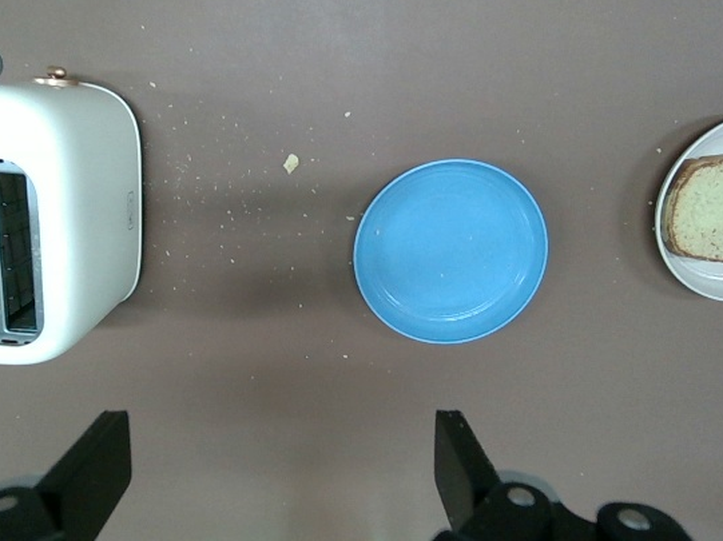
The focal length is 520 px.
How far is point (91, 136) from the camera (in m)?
0.420
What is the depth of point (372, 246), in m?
0.542
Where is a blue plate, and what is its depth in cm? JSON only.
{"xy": [451, 251], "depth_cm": 54.7}
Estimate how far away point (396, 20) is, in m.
0.495
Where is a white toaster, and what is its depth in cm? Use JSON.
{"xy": [60, 227], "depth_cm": 38.9}
